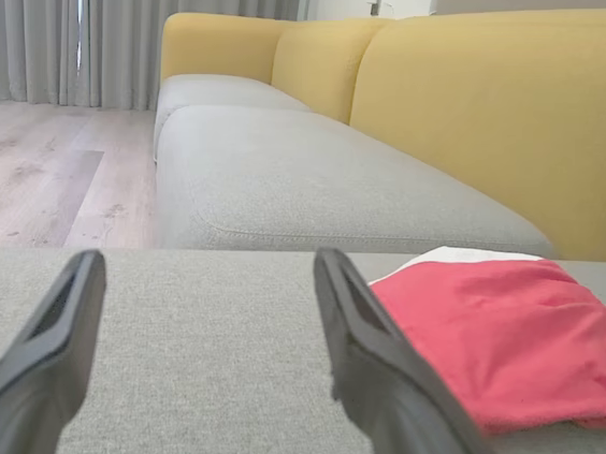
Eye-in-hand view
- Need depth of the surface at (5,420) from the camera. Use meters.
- The depth of the surface at (5,420) is 0.06 metres.
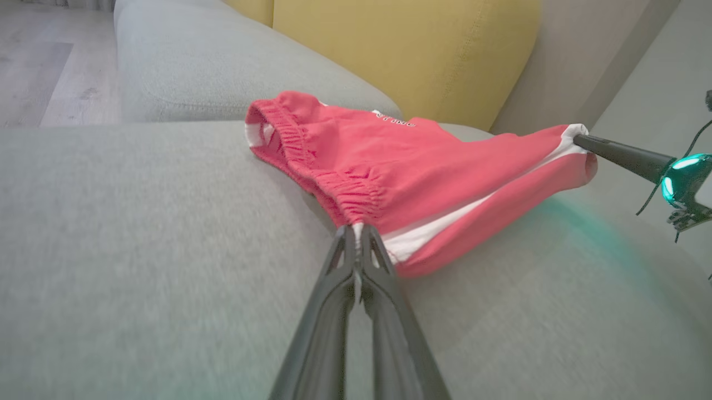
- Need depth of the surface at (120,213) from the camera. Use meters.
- The depth of the surface at (120,213) is 0.14 metres.
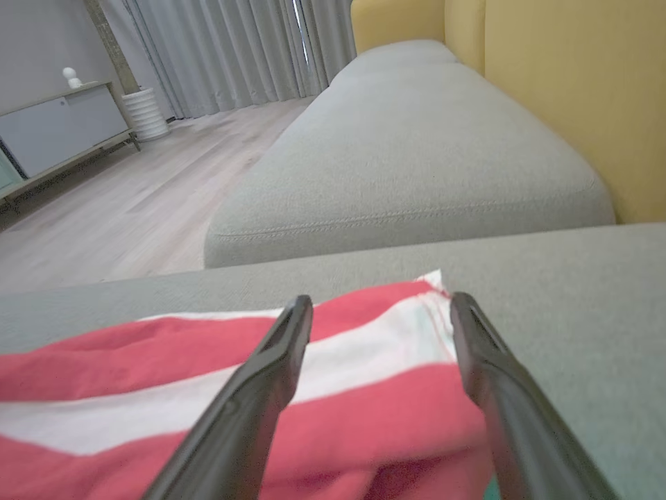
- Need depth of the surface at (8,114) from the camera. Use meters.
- The depth of the surface at (8,114) is 1.94 metres.
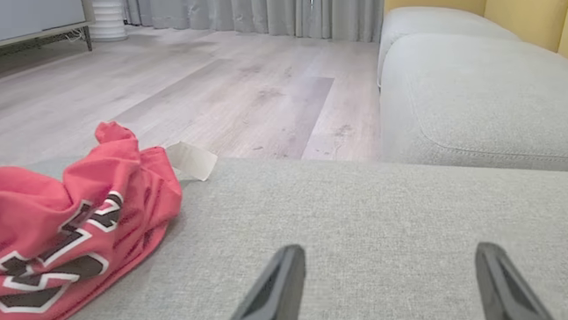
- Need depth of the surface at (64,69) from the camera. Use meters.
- The depth of the surface at (64,69) is 2.49 metres.
